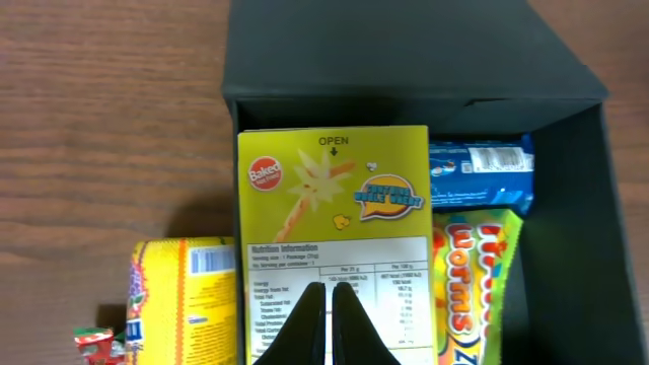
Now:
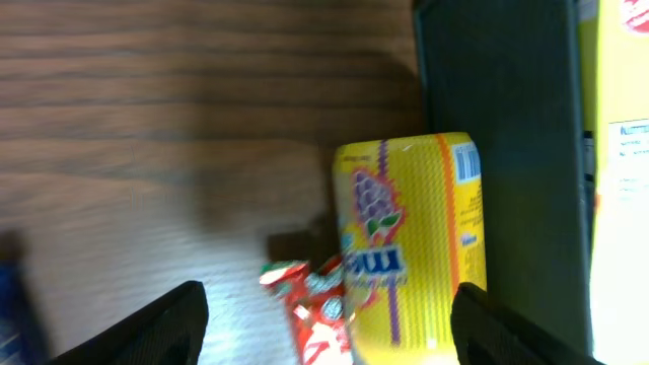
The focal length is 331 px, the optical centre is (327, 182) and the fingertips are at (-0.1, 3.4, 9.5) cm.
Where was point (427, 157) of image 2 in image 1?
[167, 255]
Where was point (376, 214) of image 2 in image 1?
[134, 293]
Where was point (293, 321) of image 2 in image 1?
out of view
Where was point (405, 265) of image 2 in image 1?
[143, 335]
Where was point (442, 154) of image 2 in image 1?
[179, 253]
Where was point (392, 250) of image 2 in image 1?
[137, 323]
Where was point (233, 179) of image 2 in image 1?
[80, 258]
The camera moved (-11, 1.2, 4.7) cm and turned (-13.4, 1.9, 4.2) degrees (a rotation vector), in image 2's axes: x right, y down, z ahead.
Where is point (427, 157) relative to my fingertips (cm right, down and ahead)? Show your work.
Match in image 1: (167, 255)
Lens distortion: small
With the camera's turn undone = (167, 255) rotated by (13.4, -1.9, -4.2) degrees = (161, 189)
Parallax in x = 161 − 427 = -266 px
Pixels from centre = 161 − 327 = -166 px
Depth = (focal length × move right − pixels from centre × move ahead) ÷ parallax = (331 × (-11) − (-166) × 4.7) ÷ (-266) = (-3641 − (-780.2)) ÷ (-266) = -2860.8 ÷ (-266) = 10.8 cm
Right of the camera = (x − centre x) × depth ÷ focal length = (427 − 327) × 10.8 ÷ 331 = 3.3 cm
Down from the camera = (y − centre y) × depth ÷ focal length = (157 − 182) × 10.8 ÷ 331 = -0.8 cm
From the fingertips = (right, down, depth) − fingertips = (3.3, -0.8, 10.8) − (-0.1, 3.4, 9.5) = (3.4, -4.2, 1.3) cm
Would the fingertips close on that exact spot? no
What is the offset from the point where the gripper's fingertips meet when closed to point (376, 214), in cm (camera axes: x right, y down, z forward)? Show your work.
Match in image 1: (134, 293)
Lens distortion: small
With the camera's turn undone = (134, 293) rotated by (13.4, -1.9, -4.2) degrees = (135, 227)
Parallax in x = 135 − 376 = -241 px
Pixels from centre = 135 − 327 = -192 px
Depth = (focal length × move right − pixels from centre × move ahead) ÷ parallax = (331 × (-11) − (-192) × 4.7) ÷ (-241) = (-3641 − (-902.4)) ÷ (-241) = -2738.6 ÷ (-241) = 11.4 cm
Right of the camera = (x − centre x) × depth ÷ focal length = (376 − 327) × 11.4 ÷ 331 = 1.7 cm
Down from the camera = (y − centre y) × depth ÷ focal length = (214 − 182) × 11.4 ÷ 331 = 1.1 cm
From the fingertips = (right, down, depth) − fingertips = (1.7, 1.1, 11.4) − (-0.1, 3.4, 9.5) = (1.8, -2.3, 1.9) cm
Would the fingertips close on that exact spot? no
